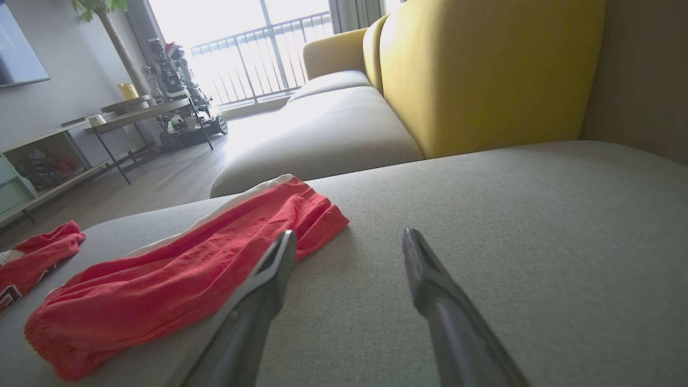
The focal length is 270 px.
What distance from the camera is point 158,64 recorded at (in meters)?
2.298

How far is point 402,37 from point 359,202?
1.959 feet

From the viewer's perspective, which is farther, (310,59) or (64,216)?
(310,59)

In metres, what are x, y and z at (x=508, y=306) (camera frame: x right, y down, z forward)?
(0.121, 0.085, 0.193)

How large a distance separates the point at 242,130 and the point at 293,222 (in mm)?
2626

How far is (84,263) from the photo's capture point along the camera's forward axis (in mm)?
368

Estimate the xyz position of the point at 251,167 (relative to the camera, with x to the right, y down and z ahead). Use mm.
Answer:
(-234, -60, 673)

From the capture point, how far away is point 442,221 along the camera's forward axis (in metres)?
0.287

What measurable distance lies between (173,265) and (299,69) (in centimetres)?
338.1

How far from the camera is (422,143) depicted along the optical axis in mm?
650

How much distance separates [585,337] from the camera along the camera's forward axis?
0.165 metres

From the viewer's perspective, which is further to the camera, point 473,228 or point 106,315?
point 473,228

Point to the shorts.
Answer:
(177,279)

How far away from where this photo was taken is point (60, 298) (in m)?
0.210

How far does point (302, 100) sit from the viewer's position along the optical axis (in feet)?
4.395

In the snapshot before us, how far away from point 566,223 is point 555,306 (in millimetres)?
106

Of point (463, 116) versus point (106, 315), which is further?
point (463, 116)

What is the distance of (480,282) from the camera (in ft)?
0.699
